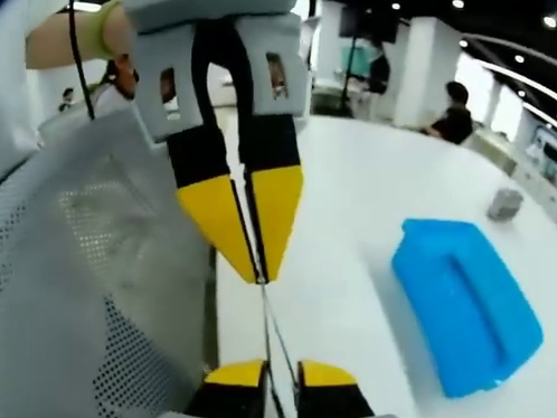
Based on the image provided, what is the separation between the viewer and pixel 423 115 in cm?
304.0

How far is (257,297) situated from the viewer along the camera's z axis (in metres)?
0.186

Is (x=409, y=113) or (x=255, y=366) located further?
(x=409, y=113)

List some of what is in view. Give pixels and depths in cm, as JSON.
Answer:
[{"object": "thin metal tweezers", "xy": [266, 339], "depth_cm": 15.4}]

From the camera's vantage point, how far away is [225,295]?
0.185 metres

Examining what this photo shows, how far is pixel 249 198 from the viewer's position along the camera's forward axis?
0.089 metres

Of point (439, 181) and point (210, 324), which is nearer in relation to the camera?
point (210, 324)

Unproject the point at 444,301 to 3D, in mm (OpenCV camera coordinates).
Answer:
(126, 64, 136)

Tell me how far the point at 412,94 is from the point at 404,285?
4054 mm

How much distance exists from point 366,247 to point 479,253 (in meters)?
0.141

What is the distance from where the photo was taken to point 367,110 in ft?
7.038

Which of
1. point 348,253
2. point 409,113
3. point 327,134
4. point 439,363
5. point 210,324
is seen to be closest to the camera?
point 439,363

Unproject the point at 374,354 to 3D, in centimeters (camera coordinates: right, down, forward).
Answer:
(7.4, 10.9, 14.5)

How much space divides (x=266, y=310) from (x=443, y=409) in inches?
6.83

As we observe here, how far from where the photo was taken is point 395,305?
0.183 metres

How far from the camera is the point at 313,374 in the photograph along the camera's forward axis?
78 millimetres

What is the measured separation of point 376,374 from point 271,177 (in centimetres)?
15.7

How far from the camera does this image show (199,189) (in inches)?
3.28
